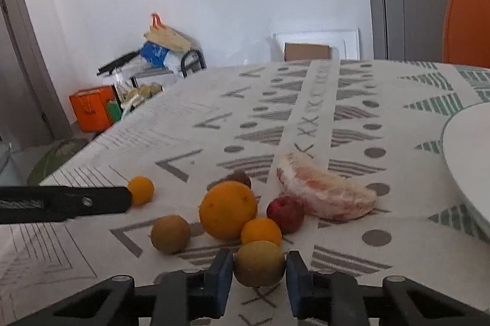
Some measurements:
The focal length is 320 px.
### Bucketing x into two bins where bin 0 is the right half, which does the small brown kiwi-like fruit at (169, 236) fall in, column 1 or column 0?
Column 1.

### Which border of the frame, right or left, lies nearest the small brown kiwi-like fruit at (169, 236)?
Left.

